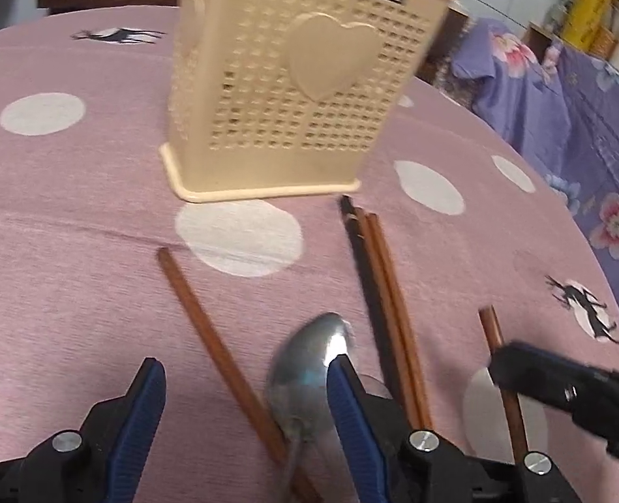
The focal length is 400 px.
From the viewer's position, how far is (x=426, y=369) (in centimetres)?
19.6

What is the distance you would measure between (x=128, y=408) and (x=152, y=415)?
0.012m

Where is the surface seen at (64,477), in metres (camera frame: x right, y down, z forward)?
(-0.044, 0.043, 0.056)

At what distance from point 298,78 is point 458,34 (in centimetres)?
64.9

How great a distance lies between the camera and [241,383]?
154 millimetres

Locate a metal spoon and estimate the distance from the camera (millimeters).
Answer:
(308, 366), 154 millimeters

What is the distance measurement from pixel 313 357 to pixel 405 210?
0.165m

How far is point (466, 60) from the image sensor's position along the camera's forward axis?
69.3cm

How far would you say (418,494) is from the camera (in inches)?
2.58

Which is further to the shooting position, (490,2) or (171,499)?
(490,2)

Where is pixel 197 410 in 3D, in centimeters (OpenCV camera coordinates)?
(-4.2, 6.2, 14.3)

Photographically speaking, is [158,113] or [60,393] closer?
[60,393]

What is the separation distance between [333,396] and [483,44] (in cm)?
82.9

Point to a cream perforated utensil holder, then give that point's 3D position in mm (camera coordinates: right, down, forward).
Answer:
(291, 79), at (-7, -86, 187)

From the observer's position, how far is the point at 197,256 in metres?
0.196

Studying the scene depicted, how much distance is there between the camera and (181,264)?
0.189m

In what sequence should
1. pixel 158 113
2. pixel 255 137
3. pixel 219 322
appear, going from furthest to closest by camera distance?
pixel 158 113
pixel 255 137
pixel 219 322

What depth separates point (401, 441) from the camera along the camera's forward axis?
3.12 inches

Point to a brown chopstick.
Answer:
(219, 353)

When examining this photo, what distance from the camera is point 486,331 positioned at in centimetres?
16.7
